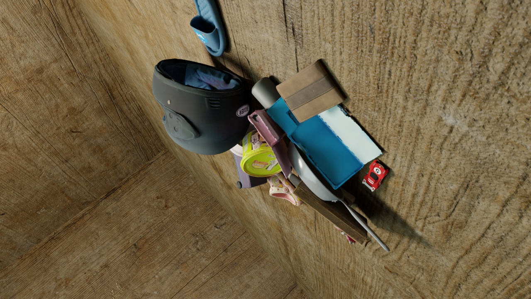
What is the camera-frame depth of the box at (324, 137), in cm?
85.6
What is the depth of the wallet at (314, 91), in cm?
78.6
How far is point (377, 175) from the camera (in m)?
0.827
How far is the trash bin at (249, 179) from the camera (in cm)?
138.0
